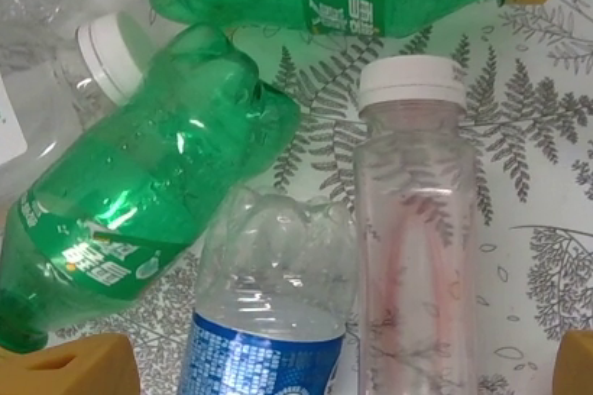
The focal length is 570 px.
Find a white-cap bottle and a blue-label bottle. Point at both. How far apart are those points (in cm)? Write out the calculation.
White-cap bottle: at (418, 285), depth ≈ 20.4 cm
Blue-label bottle: at (262, 374), depth ≈ 18.7 cm
Offset in the image plane ≈ 5.9 cm
Depth offset = 20.4 - 18.7 = 1.7 cm
Straight-line distance = √(offset in the image plane² + depth offset²) = √(5.9² + 1.7²) = 6.1 cm
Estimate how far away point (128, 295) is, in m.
0.214
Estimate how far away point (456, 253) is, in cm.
20.9
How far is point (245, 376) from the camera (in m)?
0.187
